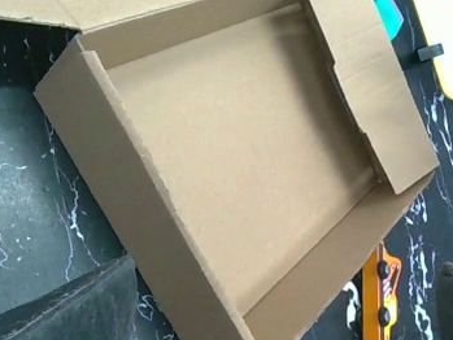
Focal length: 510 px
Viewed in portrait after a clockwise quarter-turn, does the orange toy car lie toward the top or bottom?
Bottom
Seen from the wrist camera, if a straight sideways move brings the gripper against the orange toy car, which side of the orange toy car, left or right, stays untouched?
Right
